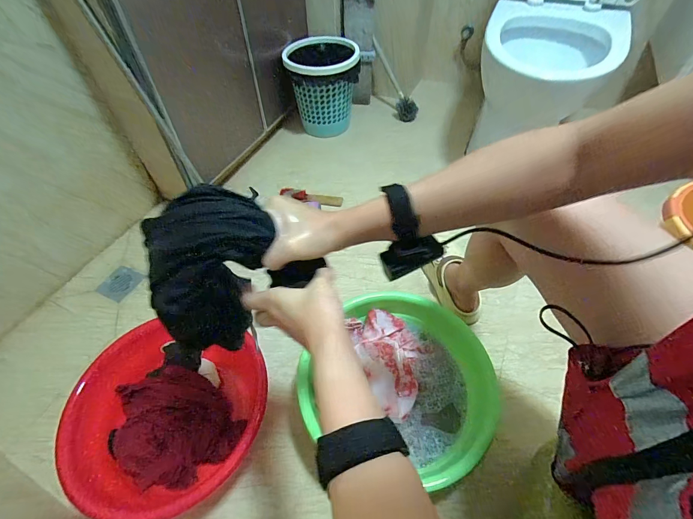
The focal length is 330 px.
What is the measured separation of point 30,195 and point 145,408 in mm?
556

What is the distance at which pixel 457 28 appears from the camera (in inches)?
55.88

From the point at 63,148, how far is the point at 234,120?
541 mm

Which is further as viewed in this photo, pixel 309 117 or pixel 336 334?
pixel 309 117

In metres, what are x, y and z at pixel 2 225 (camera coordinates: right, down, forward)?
(-0.769, -0.077, 0.723)

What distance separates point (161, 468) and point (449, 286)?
27.23 inches

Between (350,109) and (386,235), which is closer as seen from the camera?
(386,235)

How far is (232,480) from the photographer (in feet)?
2.04

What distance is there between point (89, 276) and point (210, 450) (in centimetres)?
62.5

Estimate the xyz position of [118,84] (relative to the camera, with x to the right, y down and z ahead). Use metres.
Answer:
(-0.563, -0.430, 0.812)

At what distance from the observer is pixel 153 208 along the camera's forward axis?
1.07 meters

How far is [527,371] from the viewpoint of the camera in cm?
75.4

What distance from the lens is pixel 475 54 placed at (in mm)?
1471

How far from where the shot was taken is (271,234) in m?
0.33

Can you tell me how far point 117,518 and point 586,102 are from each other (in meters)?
1.68

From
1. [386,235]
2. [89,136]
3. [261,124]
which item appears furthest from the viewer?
[261,124]

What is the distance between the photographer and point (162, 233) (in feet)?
1.02

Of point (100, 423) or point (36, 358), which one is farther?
point (36, 358)

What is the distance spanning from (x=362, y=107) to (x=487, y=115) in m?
0.48

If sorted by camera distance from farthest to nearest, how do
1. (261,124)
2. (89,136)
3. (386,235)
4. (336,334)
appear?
(261,124) > (89,136) > (386,235) > (336,334)

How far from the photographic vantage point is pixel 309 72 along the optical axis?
3.478 feet

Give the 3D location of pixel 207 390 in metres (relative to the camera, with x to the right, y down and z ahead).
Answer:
(-0.296, 0.277, 0.693)

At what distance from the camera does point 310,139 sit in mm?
1311
